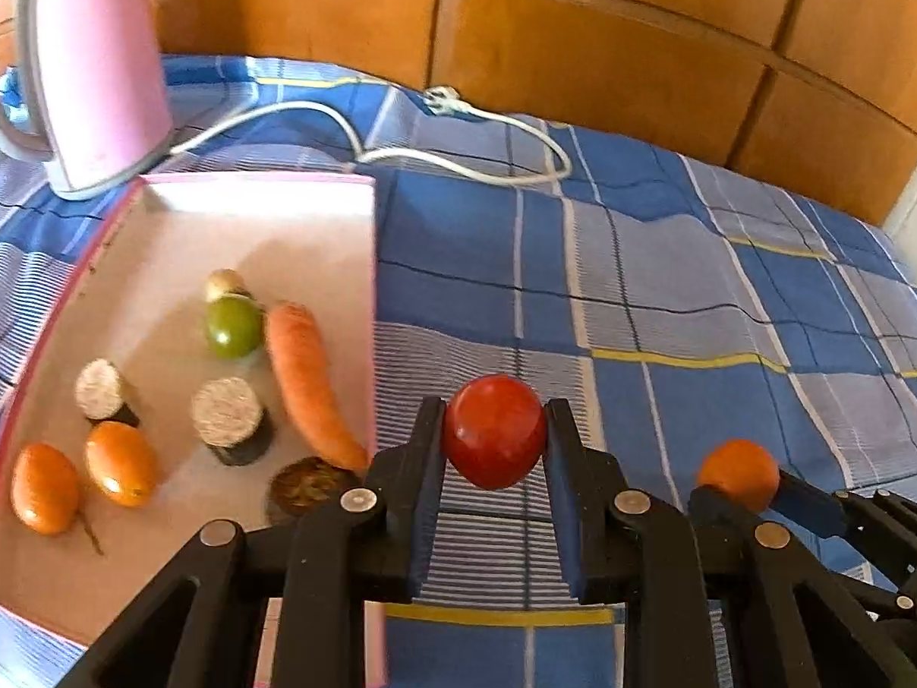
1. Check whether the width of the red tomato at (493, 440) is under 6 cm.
yes
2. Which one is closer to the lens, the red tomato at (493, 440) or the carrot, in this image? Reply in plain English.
The red tomato sits closer.
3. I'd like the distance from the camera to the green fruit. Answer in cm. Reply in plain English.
20.4 cm or so.
